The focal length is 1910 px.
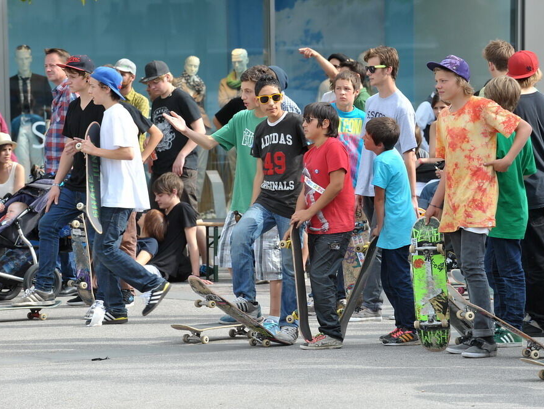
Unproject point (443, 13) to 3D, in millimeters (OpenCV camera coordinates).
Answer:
(2503, -2777, 27855)

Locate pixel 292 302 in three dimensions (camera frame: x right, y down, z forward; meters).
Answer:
(0.14, 0.66, 12.91)

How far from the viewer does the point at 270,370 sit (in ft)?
35.0

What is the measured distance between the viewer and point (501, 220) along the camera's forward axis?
11919mm

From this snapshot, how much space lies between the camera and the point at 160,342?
1307 centimetres

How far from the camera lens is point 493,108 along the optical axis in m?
11.4

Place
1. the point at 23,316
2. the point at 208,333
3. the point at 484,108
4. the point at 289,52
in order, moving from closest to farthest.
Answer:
1. the point at 484,108
2. the point at 208,333
3. the point at 23,316
4. the point at 289,52

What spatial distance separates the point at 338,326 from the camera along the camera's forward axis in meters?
12.4

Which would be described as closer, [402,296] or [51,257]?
[402,296]

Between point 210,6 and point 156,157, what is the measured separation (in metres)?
6.42

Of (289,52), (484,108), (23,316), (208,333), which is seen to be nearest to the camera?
(484,108)

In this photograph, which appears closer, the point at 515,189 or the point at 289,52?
the point at 515,189

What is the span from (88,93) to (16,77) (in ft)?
31.2

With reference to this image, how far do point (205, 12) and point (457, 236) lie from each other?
607 inches

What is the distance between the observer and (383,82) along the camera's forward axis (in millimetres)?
14936

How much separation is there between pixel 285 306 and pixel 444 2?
15620 mm

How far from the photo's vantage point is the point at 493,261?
12490 millimetres

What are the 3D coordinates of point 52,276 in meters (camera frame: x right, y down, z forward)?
(-1.82, 0.60, 15.85)

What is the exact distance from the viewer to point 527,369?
10.6 meters

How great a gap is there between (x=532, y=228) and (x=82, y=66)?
14.6 ft

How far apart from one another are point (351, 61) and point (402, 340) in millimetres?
5573

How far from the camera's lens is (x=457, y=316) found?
38.5 ft

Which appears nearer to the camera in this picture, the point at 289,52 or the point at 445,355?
the point at 445,355
